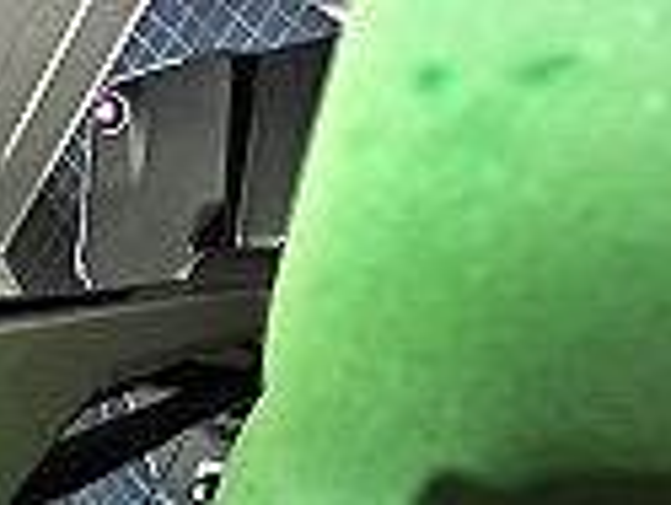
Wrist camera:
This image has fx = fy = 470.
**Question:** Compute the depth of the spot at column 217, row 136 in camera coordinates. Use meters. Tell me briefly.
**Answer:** Looks like 0.526 m.

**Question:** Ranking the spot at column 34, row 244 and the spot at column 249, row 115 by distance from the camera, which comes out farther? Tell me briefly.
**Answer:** It would be the spot at column 34, row 244.

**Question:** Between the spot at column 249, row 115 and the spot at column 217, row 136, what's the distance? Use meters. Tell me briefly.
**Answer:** Somewhere around 0.052 m.

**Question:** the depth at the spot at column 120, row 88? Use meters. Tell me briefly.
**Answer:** Somewhere near 0.588 m.

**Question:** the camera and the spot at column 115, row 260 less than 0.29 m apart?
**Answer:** no

